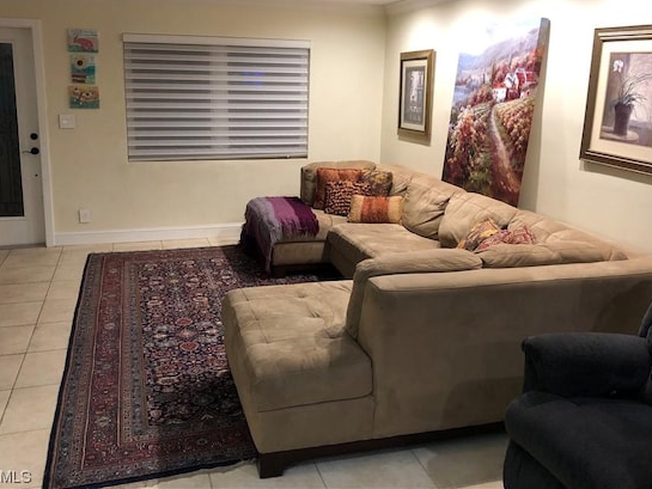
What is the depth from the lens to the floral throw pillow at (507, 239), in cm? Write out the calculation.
Edge pixels: (473, 250), (534, 240)
Physical size parallel to the image plane: about 35.5 cm
Size in pixels = sqrt((534 - 473)^2 + (250 - 240)^2) = 62 px
Focal length: about 590 px
Depth = focal length * physical size / size in pixels = 590 * 35.5 / 62 = 337.8 cm
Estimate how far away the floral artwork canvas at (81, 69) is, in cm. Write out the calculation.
Edge pixels: (83, 54), (83, 84)
Physical size parallel to the image plane: about 27.5 cm
Size in pixels = 84 - 54 = 30 px
Depth = focal length * physical size / size in pixels = 590 * 27.5 / 30 = 540.8 cm
